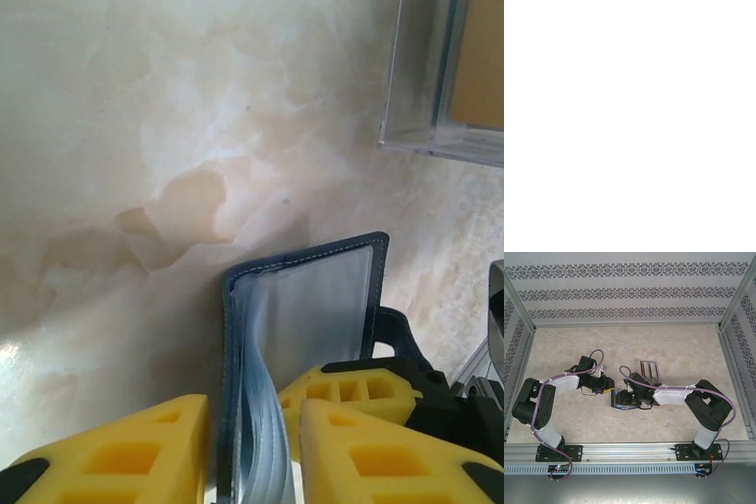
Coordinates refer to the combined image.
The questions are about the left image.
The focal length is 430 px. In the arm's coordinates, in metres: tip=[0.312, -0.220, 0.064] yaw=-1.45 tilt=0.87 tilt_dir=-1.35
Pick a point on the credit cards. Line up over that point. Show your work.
Credit cards: at (502, 65)
Where the gripper would land: (125, 338)
Offset right in the picture ≈ 0.140 m
Offset up in the picture ≈ 0.078 m
Picture right, in the arm's axes = (cos(yaw), sin(yaw)) = (cos(-1.45), sin(-1.45)) = (0.121, -0.993)
Picture up, in the arm's axes = (-sin(yaw), cos(yaw)) = (0.993, 0.121)
Move = offset right * picture right + offset up * picture up = 0.140 * (0.121, -0.993) + 0.078 * (0.993, 0.121) = (0.094, -0.130) m
Target = tip + move = (0.312, -0.220) + (0.094, -0.130) = (0.406, -0.350) m
Distance to move = sqrt(0.094^2 + (-0.130)^2) = 0.160 m
Lined up to begin with (within 0.02 m)? 0.160 >= 0.02, so no
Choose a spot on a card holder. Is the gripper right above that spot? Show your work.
Card holder: at (318, 303)
Where the gripper would land: (125, 338)
Offset right in the picture ≈ 0.084 m
Offset up in the picture ≈ -0.016 m, ignoring height (the point only appears above the landing spot because of the viewpoint)
Picture right, in the arm's axes = (cos(yaw), sin(yaw)) = (cos(-1.45), sin(-1.45)) = (0.121, -0.993)
Picture up, in the arm's axes = (-sin(yaw), cos(yaw)) = (0.993, 0.121)
Move = offset right * picture right + offset up * picture up = 0.084 * (0.121, -0.993) + (-0.016) * (0.993, 0.121) = (-0.006, -0.085) m
Target = tip + move = (0.312, -0.220) + (-0.006, -0.085) = (0.306, -0.305) m
Distance to move = sqrt((-0.006)^2 + (-0.085)^2) = 0.085 m
Lined up (within 0.02 m)? 0.085 >= 0.02, so no
